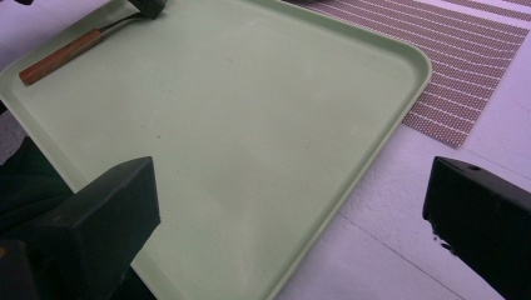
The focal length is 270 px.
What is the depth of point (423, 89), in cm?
20.8
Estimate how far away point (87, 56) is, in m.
0.312
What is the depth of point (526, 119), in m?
0.198
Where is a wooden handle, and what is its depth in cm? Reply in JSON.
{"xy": [90, 39], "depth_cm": 31.5}
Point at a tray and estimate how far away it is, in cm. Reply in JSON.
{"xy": [242, 89], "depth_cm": 24.9}
